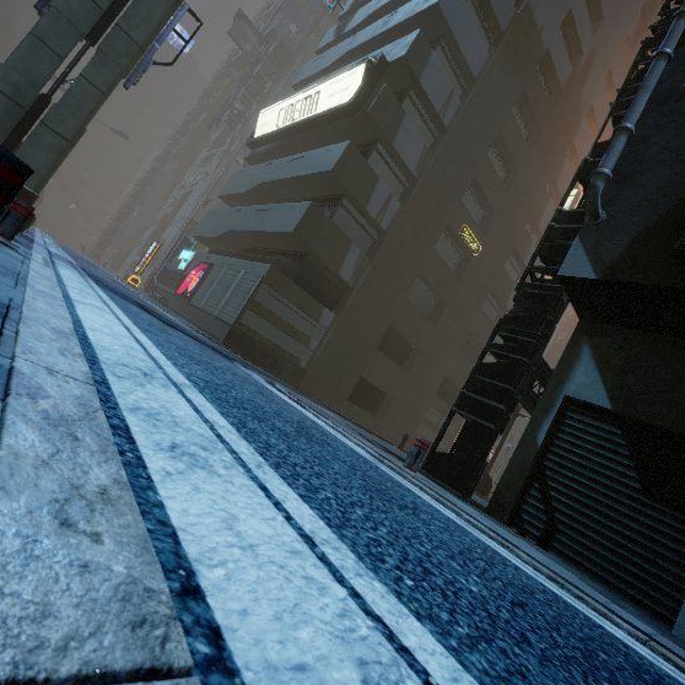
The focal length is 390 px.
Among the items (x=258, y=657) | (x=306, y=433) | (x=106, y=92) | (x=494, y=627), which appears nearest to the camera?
(x=258, y=657)

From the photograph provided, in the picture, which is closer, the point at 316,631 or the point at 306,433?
the point at 316,631

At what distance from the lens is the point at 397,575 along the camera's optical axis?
1.49 meters

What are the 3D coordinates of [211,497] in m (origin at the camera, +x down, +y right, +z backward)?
(0.49, -0.41, -1.23)

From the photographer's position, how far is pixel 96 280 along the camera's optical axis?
29.4ft

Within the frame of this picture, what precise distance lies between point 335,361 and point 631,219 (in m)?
13.0

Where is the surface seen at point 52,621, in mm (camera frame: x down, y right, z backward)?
(362, -376, -509)

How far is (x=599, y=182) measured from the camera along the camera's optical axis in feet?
20.2

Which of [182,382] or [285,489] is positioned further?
[182,382]

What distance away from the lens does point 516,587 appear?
2528mm

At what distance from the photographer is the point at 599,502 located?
6126 millimetres

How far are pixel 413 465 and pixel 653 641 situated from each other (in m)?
3.14

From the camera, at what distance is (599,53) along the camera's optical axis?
82.4ft

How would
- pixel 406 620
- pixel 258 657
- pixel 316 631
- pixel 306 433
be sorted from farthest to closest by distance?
pixel 306 433
pixel 406 620
pixel 316 631
pixel 258 657

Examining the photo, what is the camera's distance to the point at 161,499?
43.0 inches

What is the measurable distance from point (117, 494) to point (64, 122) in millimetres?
14086

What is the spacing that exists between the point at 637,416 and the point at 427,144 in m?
16.5

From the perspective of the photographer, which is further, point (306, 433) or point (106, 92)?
point (106, 92)

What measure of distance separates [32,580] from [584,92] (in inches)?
1321

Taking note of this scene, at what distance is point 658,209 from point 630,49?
105 ft

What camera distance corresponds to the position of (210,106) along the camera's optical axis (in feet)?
173

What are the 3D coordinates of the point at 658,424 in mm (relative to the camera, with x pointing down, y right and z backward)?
(1236, 4792, -6035)

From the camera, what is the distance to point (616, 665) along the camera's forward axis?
2.06m
